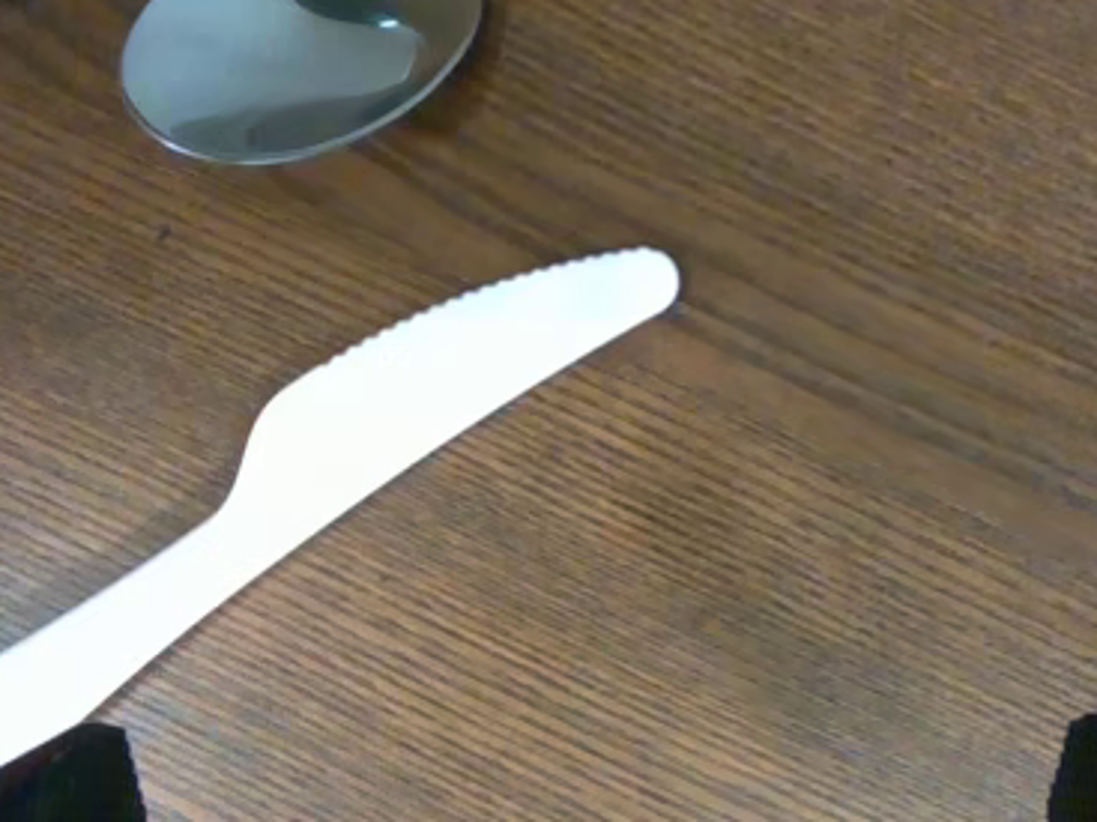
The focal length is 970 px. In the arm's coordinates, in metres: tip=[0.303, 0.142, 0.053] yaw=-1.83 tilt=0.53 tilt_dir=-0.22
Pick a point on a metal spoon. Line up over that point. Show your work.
Metal spoon: pixel (306, 34)
Spot straight below the gripper: (608, 664)
Gap right in the image ≈ -0.050 m
Gap up in the image ≈ 0.104 m
Image right, in the arm's axes = (cos(yaw), sin(yaw)) = (cos(-1.83), sin(-1.83)) = (-0.256, -0.967)
Image up, in the arm's axes = (-sin(yaw), cos(yaw)) = (0.967, -0.256)
Move = gap right * image right + gap up * image up = -0.050 * (-0.256, -0.967) + 0.104 * (0.967, -0.256) = (0.113, 0.022) m
Target = tip + move = (0.303, 0.142) + (0.113, 0.022) = (0.416, 0.164) m
Distance to move = sqrt(0.113^2 + 0.022^2) = 0.115 m
Lined up already (within 0.02 m)? 0.115 >= 0.02, so no
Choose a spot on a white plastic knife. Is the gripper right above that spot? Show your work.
White plastic knife: pixel (405, 393)
Spot straight below the gripper: (608, 664)
Gap right in the image ≈ -0.033 m
Gap up in the image ≈ 0.044 m
Image right, in the arm's axes = (cos(yaw), sin(yaw)) = (cos(-1.83), sin(-1.83)) = (-0.256, -0.967)
Image up, in the arm's axes = (-sin(yaw), cos(yaw)) = (0.967, -0.256)
Move = gap right * image right + gap up * image up = -0.033 * (-0.256, -0.967) + 0.044 * (0.967, -0.256) = (0.051, 0.021) m
Target = tip + move = (0.303, 0.142) + (0.051, 0.021) = (0.354, 0.163) m
Distance to move = sqrt(0.051^2 + 0.021^2) = 0.055 m
Lined up (within 0.02 m)? 0.055 >= 0.02, so no
